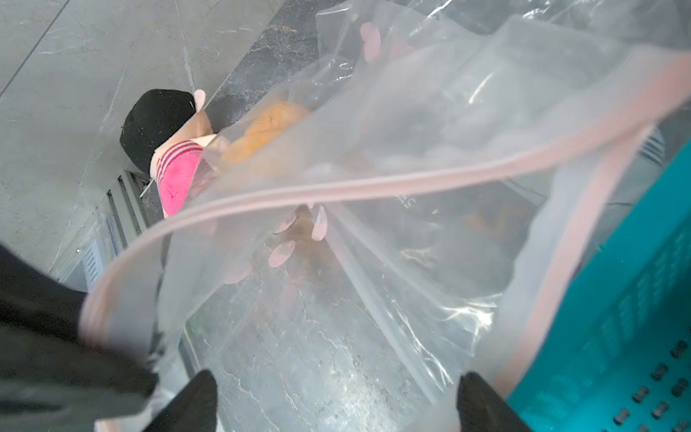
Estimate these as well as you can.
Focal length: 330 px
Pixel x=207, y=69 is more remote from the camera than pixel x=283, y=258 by 20.5 cm.
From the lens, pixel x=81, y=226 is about 56.1 cm away.
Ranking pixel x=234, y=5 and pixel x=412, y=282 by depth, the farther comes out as pixel x=234, y=5.
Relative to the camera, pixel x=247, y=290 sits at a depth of 34.5 cm.
